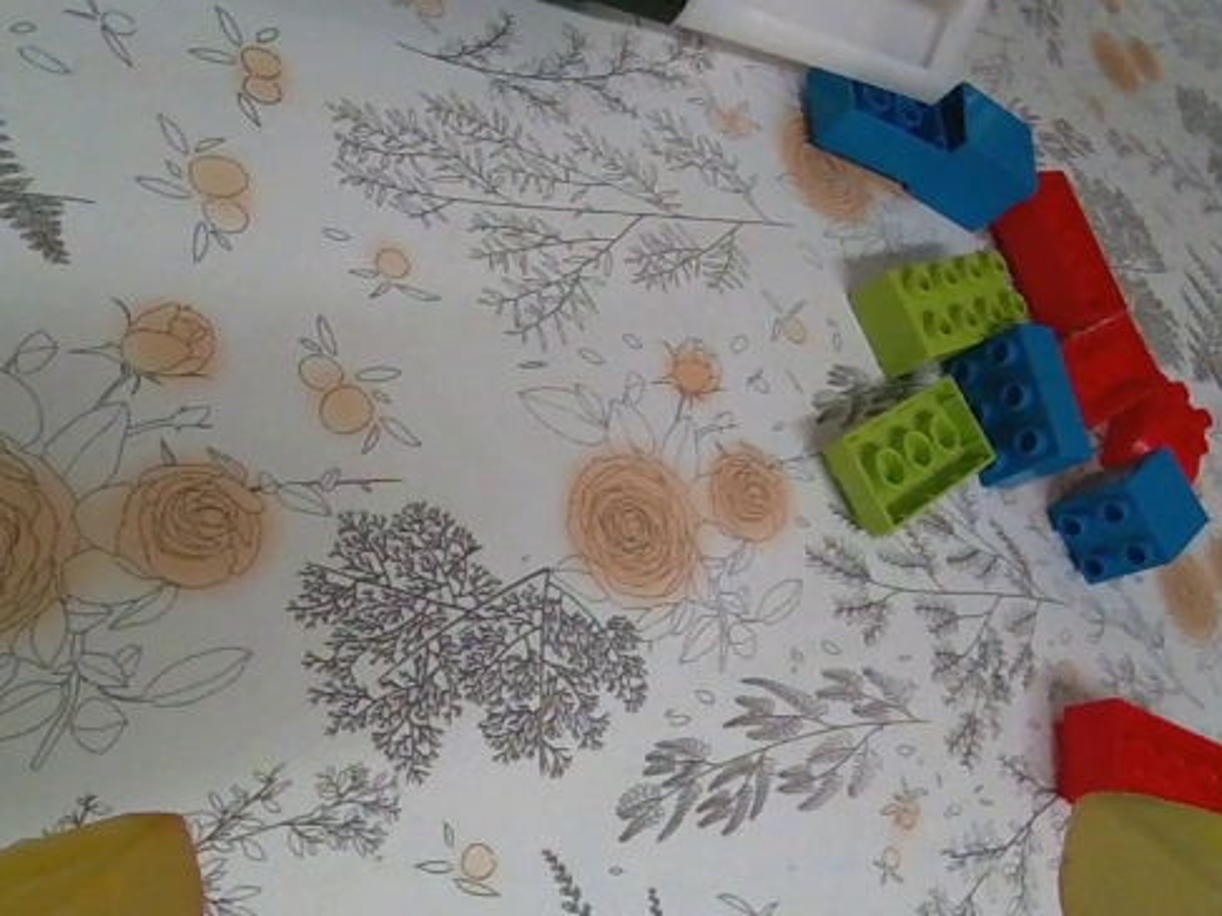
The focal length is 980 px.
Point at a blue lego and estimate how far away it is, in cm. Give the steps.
Location: (1012, 380)
Edges: (993, 333), (1041, 476)
Apparent size = √((1041 − 993)² + (476 − 333)²) = 151 px
Real size ≈ 5.0 cm
Depth = focal length × real size ÷ apparent size = 980 × 5.0 ÷ 151 = 32.5 cm
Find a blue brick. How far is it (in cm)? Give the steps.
Location: (884, 131)
Edges: (867, 167), (886, 92)
Apparent size = √((886 − 867)² + (167 − 92)²) = 77 px
Real size ≈ 2.6 cm
Depth = focal length × real size ÷ apparent size = 980 × 2.6 ÷ 77 = 33.1 cm
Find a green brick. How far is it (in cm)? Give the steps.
Location: (922, 445)
Edges: (883, 412), (933, 499)
Apparent size = √((933 − 883)² + (499 − 412)²) = 100 px
Real size ≈ 3.1 cm
Depth = focal length × real size ÷ apparent size = 980 × 3.1 ÷ 100 = 30.4 cm
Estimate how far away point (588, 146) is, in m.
0.29
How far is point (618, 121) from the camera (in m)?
0.30
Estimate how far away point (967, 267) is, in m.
0.33
